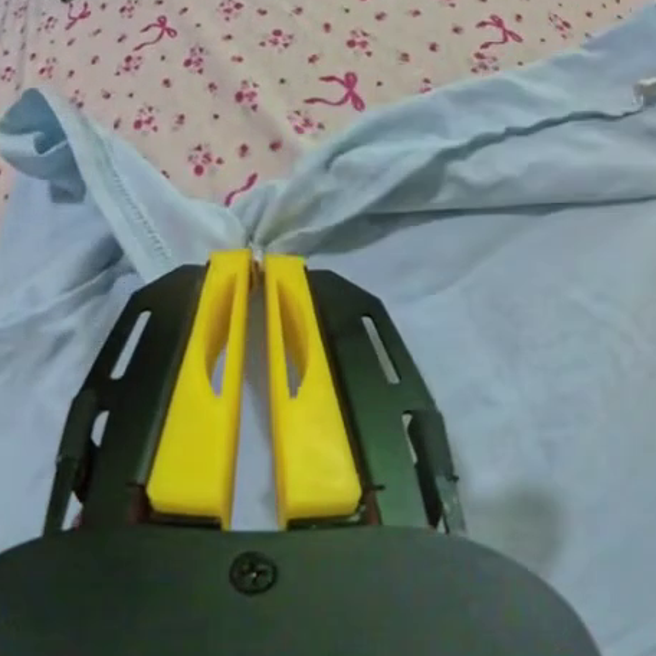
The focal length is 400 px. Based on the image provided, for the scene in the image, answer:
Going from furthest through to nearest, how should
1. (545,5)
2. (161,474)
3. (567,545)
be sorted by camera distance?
(545,5) → (567,545) → (161,474)

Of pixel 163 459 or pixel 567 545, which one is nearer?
pixel 163 459

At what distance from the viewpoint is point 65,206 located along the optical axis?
0.189 metres

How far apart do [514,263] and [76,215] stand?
0.230m

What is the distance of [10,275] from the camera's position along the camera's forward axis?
0.604 ft

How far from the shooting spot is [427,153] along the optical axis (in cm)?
18.1

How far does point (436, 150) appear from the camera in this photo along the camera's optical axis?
0.594 ft

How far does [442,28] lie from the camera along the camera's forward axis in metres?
0.203

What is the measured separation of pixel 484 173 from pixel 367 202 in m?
0.063

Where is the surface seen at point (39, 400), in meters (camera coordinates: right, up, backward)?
(-0.150, -0.044, -0.179)

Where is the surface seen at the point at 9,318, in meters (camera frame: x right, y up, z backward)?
(-0.168, -0.001, -0.173)

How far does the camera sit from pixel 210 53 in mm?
202

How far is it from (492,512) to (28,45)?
43.8cm

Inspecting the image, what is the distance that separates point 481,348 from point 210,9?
0.264m

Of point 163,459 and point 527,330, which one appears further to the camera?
point 527,330

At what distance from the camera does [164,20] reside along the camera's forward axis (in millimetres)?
206

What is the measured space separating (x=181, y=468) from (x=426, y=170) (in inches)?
6.67

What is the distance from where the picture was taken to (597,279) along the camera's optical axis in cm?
18.5

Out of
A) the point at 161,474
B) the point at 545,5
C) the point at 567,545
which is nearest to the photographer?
the point at 161,474

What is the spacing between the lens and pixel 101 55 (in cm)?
20.5

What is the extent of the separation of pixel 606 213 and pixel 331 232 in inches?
5.90

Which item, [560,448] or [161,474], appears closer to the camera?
[161,474]

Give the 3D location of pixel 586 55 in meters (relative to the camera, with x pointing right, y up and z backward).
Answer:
(0.174, 0.161, -0.194)
